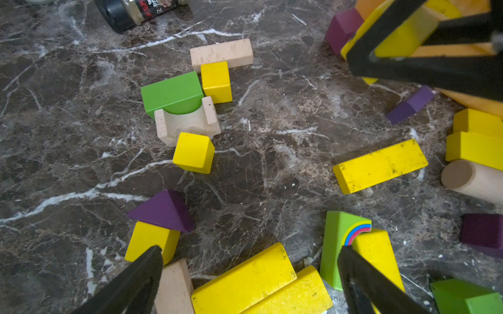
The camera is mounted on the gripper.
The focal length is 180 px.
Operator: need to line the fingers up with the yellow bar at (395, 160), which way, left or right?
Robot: right
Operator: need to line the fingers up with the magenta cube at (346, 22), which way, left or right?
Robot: right
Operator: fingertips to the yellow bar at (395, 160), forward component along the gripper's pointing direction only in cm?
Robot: 9.8
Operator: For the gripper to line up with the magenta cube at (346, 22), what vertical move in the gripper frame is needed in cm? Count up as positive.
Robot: +12.6
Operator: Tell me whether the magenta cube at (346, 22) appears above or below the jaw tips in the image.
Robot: above
